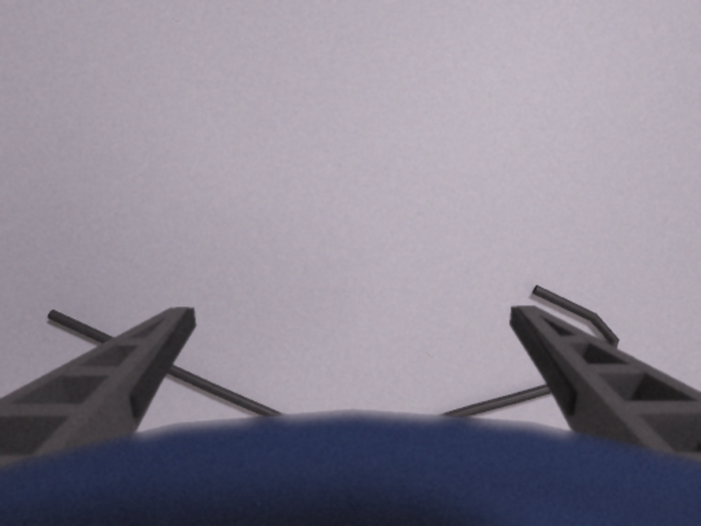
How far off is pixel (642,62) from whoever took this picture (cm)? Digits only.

24.0

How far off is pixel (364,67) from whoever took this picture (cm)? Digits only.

23.6

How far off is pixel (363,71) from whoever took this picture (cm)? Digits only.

23.6

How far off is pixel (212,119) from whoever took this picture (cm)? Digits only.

23.1

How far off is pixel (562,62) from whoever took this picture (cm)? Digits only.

23.9

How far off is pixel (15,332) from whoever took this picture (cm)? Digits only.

21.6

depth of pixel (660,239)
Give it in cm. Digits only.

22.8

